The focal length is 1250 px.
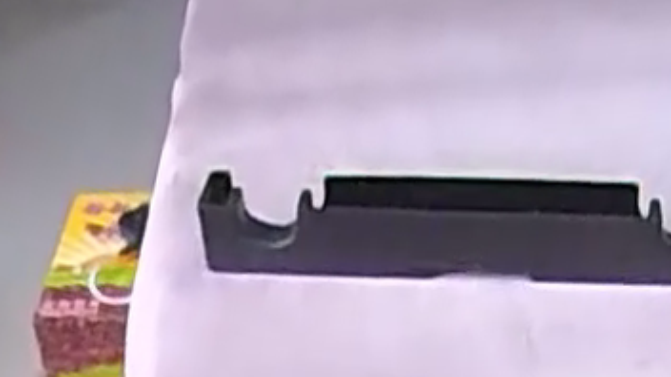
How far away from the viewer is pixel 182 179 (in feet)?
1.70

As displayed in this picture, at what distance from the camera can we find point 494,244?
1.445 feet

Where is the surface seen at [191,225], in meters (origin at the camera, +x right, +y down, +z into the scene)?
(-0.055, 0.014, 0.488)

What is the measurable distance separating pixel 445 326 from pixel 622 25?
0.803ft

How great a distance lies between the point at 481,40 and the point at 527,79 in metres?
0.03

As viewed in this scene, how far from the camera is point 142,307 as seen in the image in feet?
1.47

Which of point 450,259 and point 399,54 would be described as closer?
point 450,259

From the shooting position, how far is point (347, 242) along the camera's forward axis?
450 mm

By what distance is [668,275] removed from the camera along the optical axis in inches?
17.24

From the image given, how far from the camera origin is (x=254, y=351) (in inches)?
16.87

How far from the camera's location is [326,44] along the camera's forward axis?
1.975ft

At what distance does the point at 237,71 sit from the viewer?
59.6 cm

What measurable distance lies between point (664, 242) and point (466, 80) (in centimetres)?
18.3

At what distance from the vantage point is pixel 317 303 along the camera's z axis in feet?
1.48

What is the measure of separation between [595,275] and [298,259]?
10.8 centimetres

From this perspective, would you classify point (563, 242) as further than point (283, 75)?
No

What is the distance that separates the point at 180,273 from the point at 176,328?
34 mm

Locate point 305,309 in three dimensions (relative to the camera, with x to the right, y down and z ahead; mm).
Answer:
(-10, 43, 449)

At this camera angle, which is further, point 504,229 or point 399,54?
point 399,54

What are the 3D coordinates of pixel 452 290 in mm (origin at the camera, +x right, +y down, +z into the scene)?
(42, 37, 445)

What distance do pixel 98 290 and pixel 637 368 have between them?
32.08 inches
